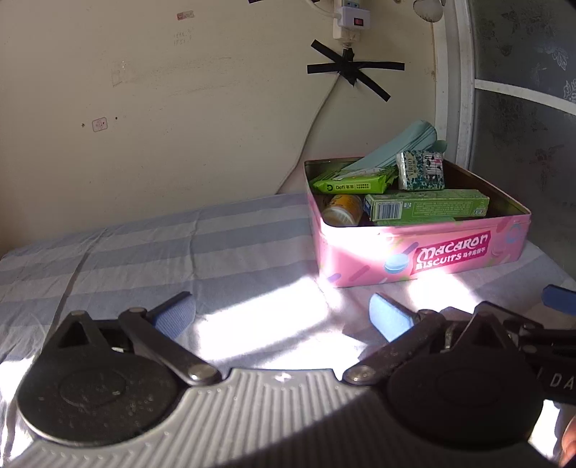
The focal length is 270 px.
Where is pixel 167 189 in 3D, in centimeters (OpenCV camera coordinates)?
(-22.2, -8.9, 48.6)

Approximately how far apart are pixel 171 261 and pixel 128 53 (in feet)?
1.24

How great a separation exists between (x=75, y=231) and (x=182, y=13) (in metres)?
0.49

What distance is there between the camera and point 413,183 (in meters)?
0.33

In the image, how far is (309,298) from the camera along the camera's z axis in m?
0.27

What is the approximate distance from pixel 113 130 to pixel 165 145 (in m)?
0.11

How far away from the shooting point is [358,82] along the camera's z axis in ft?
1.52

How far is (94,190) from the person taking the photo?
0.44m

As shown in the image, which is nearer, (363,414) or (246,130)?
(363,414)

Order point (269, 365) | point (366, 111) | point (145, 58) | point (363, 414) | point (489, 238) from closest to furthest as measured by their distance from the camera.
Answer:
point (363, 414) → point (269, 365) → point (489, 238) → point (145, 58) → point (366, 111)

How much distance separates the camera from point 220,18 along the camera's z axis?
35.0cm

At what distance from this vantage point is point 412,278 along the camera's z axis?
0.27 metres

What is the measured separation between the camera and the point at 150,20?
318 mm

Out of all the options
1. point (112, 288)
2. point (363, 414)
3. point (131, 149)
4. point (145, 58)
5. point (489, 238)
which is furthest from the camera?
point (131, 149)

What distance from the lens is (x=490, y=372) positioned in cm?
4.5

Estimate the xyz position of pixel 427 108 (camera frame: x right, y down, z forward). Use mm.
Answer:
(345, -300, 520)

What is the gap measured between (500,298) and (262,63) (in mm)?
508

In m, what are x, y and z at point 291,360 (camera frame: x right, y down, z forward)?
(0.008, 0.103, 0.204)

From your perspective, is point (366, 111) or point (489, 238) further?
point (366, 111)

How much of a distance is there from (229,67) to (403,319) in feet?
1.54

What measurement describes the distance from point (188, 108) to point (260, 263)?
31.0 centimetres

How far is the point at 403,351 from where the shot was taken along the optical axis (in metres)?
0.07

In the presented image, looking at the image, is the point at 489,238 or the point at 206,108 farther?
the point at 206,108
